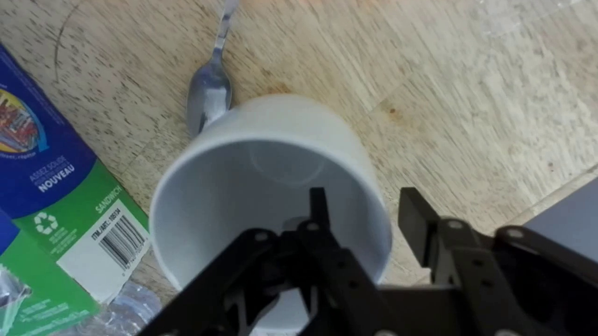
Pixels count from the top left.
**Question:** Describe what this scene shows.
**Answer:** A white cup lies on its side on a light wood surface, with a black gripper reaching in front of its opening. A metal spoon is beside the cup, and a blue and green box is on the left. Some clear plastic and part of a flat grey object can also be seen.

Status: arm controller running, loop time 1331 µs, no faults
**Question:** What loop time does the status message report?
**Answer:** 1331 µs

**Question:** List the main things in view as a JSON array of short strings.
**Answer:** ["white cup", "metal spoon", "blue and green box", "clear plastic", "light wood surface", "flat grey object", "black gripper"]

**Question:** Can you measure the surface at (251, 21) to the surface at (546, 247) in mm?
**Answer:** roughly 176 mm

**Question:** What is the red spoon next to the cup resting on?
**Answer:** The spoon is silver, not red, and it rests on a light wood surface.

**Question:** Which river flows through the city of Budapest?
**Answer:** The Danube

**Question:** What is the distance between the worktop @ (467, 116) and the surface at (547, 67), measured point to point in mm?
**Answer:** They're about 52 mm apart.

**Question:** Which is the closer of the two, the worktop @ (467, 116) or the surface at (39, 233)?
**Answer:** Looks like the surface at (39, 233).

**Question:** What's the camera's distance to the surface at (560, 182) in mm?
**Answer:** Estimated at 240 mm.

